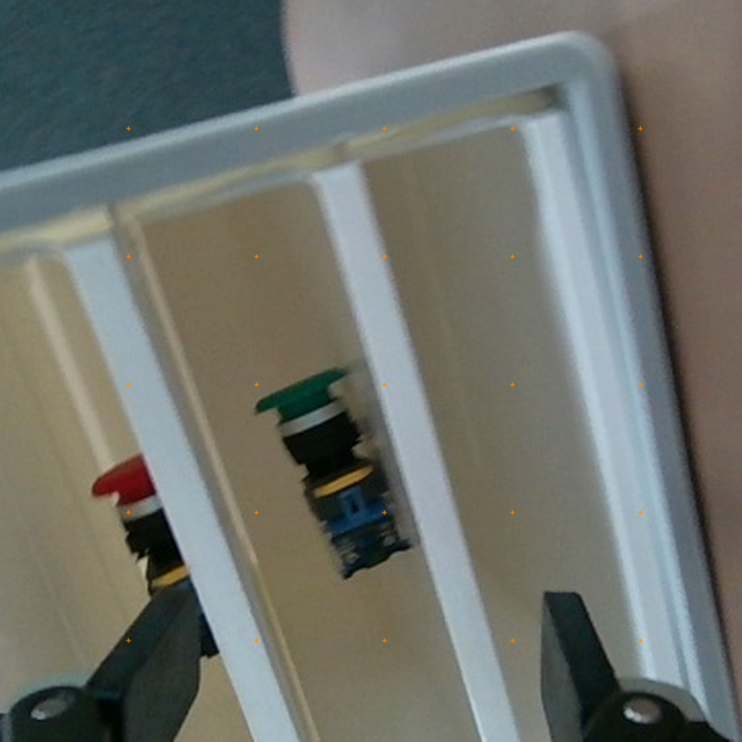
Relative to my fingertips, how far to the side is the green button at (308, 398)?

Maybe 33 millimeters to the left.

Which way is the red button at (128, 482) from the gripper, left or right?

From what I can see, left.

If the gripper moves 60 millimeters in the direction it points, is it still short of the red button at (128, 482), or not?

Yep

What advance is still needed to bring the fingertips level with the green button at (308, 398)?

154 millimeters from the fingertips.

